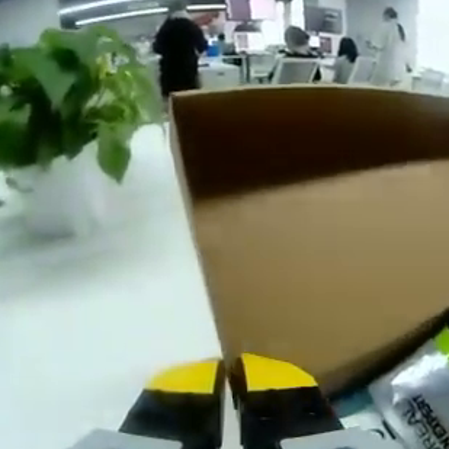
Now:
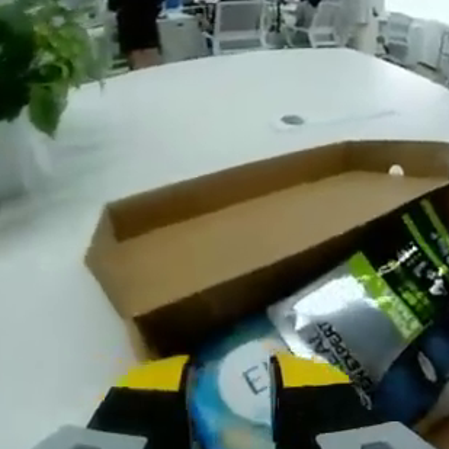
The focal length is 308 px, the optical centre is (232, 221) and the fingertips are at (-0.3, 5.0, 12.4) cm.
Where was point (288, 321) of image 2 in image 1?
[386, 397]
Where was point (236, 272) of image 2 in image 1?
[336, 344]
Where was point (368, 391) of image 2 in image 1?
out of view
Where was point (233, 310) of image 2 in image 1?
[336, 386]
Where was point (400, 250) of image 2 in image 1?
out of view
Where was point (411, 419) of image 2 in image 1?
out of view
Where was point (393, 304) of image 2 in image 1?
out of view
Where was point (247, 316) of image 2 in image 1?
[349, 392]
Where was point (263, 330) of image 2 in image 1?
[362, 404]
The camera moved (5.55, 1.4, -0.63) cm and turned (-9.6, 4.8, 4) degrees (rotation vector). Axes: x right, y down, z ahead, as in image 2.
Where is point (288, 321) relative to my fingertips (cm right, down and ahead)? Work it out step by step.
Same point in image 1: (386, 397)
Lens distortion: too large to triangulate
Depth by eye ≈ 18.5 cm
Right of the camera ≈ 3.5 cm
Down from the camera ≈ 6.4 cm
From the fingertips = (right, down, depth) - fingertips = (3.5, 6.4, 18.5) - (-0.3, 5.0, 12.4) = (3.8, 1.4, 6.1) cm
Between the fingers? no
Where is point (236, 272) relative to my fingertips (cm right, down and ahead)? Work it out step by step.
Same point in image 1: (336, 344)
Lens distortion: too large to triangulate
Depth by eye ≈ 17.5 cm
Right of the camera = (x - centre x) · depth / focal length = (236 - 232) · 17.5 / 308 = 0.2 cm
Down from the camera = (y - centre y) · depth / focal length = (272 - 221) · 17.5 / 308 = 2.9 cm
From the fingertips = (right, down, depth) - fingertips = (0.2, 2.9, 17.5) - (-0.3, 5.0, 12.4) = (0.5, -2.1, 5.1) cm
Between the fingers? no
